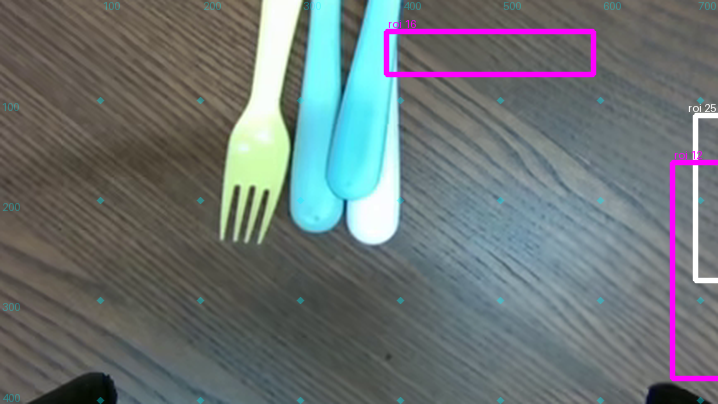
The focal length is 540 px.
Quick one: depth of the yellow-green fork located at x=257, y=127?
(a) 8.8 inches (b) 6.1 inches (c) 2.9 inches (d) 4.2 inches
a
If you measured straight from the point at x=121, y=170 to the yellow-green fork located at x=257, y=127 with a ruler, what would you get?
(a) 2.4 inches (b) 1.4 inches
a
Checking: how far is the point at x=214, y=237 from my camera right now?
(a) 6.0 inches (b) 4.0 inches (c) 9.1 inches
c
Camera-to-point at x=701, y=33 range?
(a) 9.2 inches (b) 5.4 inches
a
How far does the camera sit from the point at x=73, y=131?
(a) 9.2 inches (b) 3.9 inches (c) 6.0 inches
a
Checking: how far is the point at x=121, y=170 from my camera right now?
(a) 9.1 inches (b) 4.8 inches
a
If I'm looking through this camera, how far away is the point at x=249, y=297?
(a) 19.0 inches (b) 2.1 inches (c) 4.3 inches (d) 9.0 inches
d
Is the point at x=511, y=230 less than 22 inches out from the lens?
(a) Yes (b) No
a
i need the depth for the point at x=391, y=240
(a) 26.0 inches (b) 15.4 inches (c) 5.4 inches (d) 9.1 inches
d
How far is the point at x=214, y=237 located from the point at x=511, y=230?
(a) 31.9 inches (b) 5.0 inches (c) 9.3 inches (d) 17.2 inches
b
